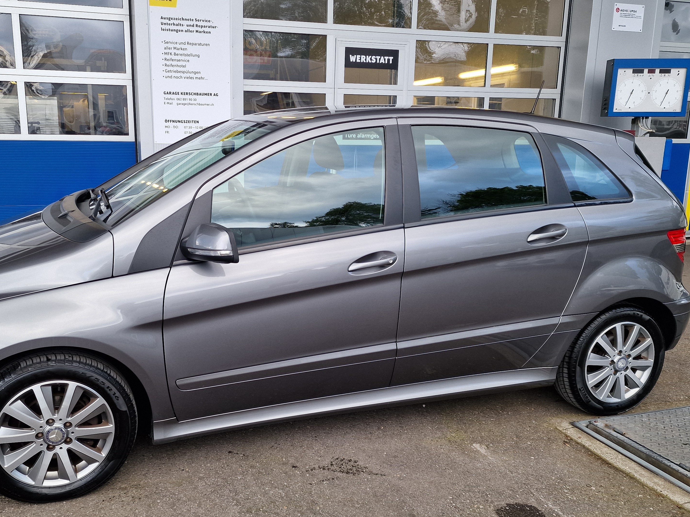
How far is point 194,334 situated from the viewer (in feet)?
8.92

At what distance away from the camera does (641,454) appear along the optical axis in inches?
127

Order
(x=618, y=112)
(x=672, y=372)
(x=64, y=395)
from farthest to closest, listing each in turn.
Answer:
(x=618, y=112) > (x=672, y=372) > (x=64, y=395)

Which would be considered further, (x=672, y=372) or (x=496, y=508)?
(x=672, y=372)

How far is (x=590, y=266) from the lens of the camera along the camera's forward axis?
11.4 ft

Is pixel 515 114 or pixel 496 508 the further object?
pixel 515 114

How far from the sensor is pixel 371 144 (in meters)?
3.19

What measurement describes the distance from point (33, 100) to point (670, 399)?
20.0 ft

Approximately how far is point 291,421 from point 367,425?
1.63 ft

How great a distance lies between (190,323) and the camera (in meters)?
2.70

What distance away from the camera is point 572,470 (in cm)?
311

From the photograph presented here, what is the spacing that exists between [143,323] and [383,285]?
3.59 ft

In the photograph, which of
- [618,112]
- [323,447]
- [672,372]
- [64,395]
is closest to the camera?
[64,395]

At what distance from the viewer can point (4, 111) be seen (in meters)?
6.26

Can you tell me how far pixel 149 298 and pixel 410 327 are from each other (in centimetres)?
124

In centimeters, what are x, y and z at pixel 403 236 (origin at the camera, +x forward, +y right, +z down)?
(309, 27, -10)

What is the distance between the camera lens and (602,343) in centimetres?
360

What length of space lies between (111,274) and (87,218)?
21.6 inches

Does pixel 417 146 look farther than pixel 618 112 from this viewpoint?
No

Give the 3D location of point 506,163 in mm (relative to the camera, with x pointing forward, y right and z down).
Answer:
(3436, 822, -488)

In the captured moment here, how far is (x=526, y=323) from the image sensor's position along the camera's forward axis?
11.1 feet

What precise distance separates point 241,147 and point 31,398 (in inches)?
55.6

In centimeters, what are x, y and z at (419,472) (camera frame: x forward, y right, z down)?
(301, 34, 99)
